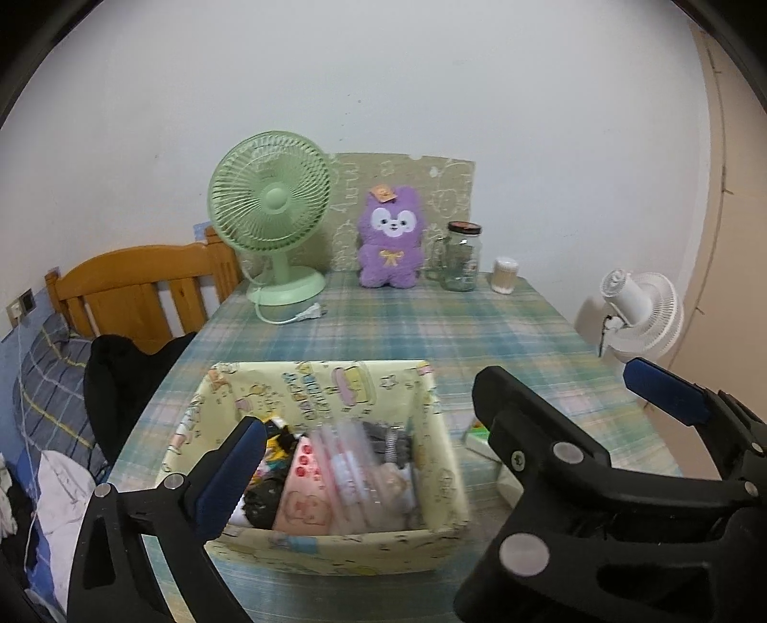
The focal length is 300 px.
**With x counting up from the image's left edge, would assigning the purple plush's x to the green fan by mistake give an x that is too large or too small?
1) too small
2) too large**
2

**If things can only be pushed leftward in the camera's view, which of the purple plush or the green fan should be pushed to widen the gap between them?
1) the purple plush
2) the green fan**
2

